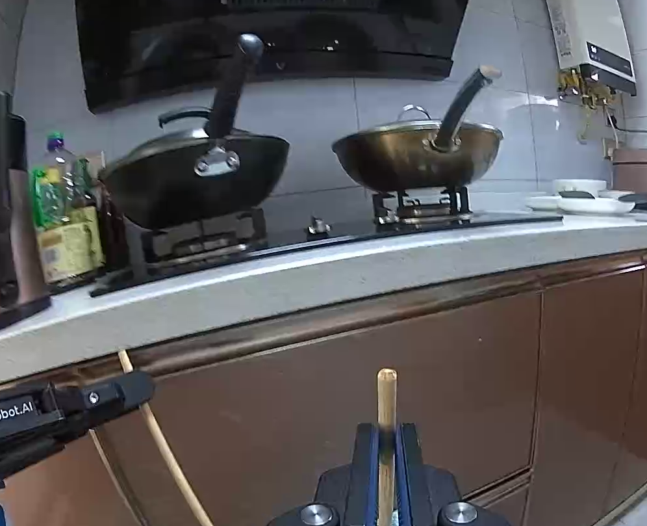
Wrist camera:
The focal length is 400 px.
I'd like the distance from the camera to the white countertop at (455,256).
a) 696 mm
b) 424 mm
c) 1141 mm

b

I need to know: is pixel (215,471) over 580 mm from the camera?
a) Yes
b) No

b

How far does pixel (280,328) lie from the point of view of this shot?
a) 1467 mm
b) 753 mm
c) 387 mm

c

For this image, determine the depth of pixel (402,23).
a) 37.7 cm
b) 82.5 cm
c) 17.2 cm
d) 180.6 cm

b

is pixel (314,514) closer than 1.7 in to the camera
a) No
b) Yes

a

